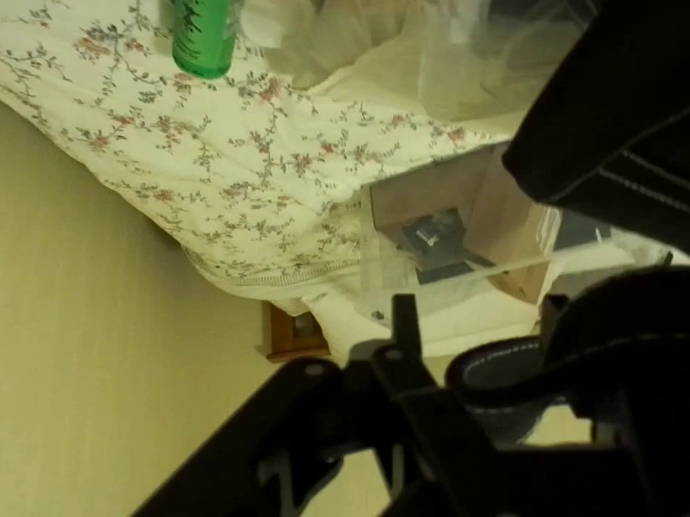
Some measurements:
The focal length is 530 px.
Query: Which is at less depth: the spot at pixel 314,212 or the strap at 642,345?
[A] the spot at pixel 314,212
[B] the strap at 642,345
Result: B
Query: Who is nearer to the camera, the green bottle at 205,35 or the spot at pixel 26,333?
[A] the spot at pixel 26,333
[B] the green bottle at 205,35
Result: B
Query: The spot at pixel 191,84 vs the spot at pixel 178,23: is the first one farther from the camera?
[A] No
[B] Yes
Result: B
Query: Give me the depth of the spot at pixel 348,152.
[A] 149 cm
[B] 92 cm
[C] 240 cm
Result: B
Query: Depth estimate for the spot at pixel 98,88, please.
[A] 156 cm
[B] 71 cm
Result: B
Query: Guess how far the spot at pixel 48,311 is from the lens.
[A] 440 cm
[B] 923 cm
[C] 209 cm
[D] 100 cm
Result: D
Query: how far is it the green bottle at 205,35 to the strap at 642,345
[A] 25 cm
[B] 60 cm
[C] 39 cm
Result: B
